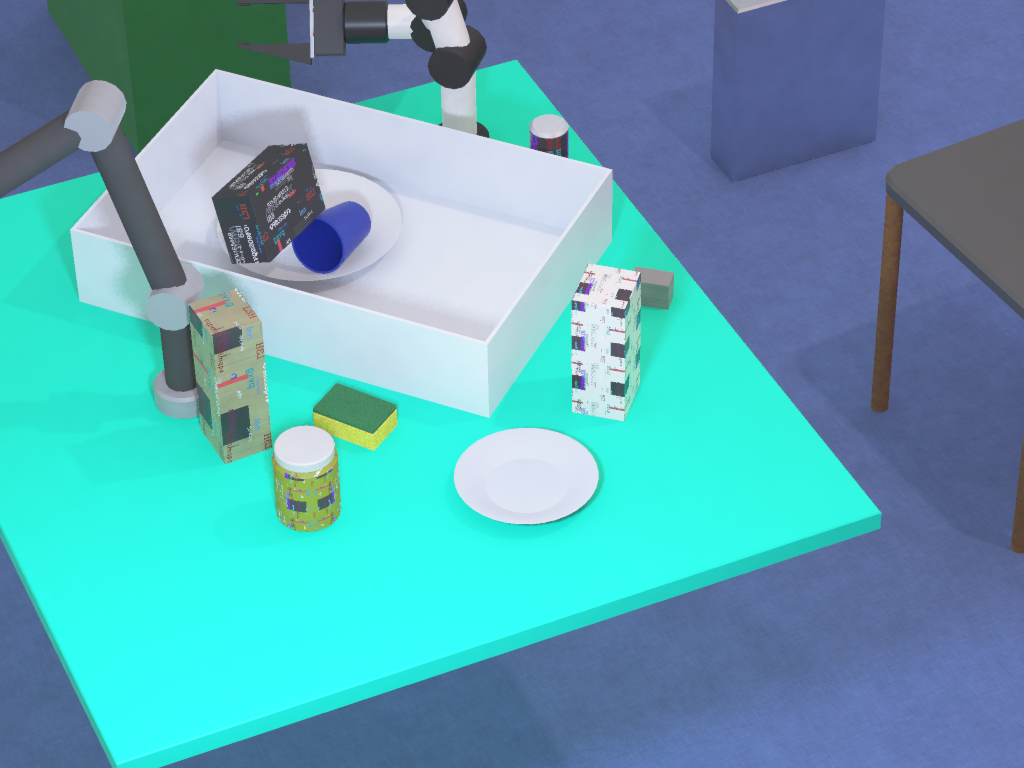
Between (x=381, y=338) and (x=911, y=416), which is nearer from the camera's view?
(x=381, y=338)

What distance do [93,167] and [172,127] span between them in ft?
4.34

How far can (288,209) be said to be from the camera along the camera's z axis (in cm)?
418.9

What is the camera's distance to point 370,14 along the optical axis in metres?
4.47

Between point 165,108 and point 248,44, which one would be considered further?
point 165,108

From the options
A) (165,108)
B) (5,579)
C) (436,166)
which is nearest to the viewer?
(436,166)

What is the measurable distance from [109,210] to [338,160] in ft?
1.19

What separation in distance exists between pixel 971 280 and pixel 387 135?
1.38 m

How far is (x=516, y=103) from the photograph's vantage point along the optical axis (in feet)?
15.13

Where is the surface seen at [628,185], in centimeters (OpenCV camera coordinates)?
(20.4, -34.7, 561.9)

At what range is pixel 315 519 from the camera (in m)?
3.91

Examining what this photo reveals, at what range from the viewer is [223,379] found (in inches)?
155.16

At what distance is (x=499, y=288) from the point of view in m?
4.28

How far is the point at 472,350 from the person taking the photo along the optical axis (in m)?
4.03

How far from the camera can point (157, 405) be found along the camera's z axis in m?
4.10

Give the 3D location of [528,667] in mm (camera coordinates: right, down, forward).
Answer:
(24, 416, 4720)

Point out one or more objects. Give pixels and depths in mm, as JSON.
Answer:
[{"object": "sponge", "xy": [355, 416], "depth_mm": 4040}, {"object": "plate", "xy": [526, 476], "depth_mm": 3994}]

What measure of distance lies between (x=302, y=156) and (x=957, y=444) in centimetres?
136.2
